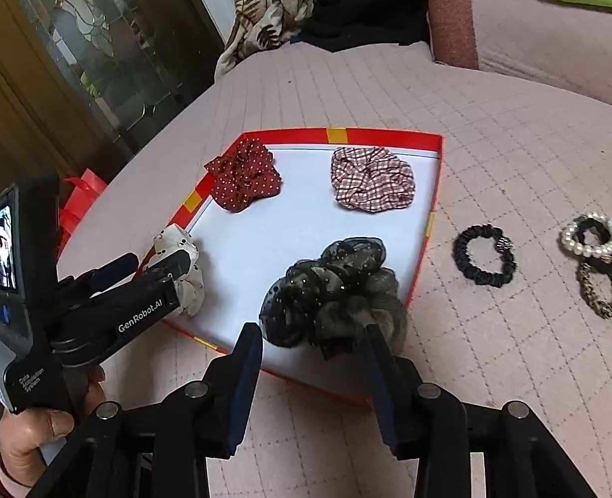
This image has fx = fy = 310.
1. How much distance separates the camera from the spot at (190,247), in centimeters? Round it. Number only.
27
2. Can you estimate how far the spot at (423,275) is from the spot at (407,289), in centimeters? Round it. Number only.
2
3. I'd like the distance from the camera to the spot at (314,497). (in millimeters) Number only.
154
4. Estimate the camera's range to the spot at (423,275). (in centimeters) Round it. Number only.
23
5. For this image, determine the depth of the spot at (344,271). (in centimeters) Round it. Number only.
19
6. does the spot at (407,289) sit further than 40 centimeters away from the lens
no
